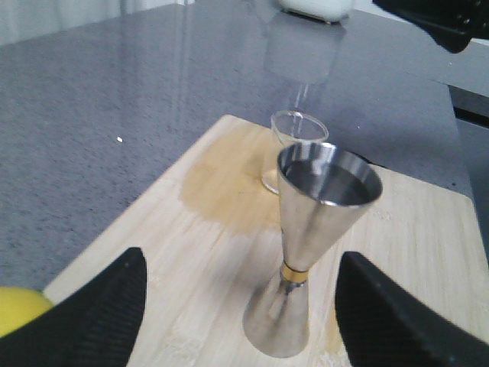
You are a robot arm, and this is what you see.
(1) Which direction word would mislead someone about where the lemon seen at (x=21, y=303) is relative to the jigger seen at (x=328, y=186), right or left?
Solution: Right
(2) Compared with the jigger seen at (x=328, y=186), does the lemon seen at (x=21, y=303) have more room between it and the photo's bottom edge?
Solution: No
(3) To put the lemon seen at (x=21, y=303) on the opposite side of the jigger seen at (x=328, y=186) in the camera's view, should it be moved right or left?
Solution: Right
